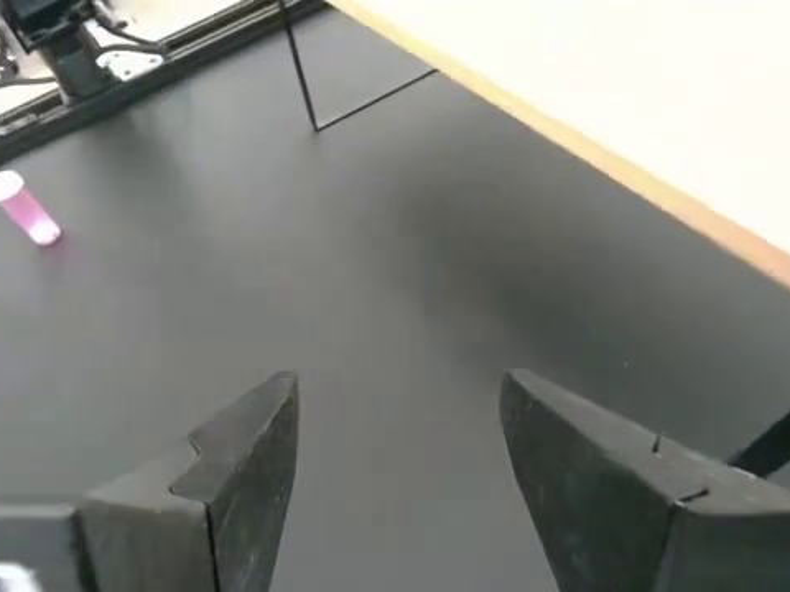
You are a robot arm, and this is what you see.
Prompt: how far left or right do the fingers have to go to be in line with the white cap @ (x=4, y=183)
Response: Left 0.287 m.

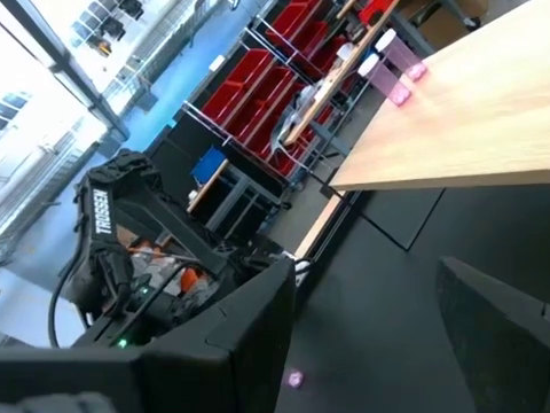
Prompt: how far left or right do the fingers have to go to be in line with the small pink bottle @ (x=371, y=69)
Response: Right 0.036 m.

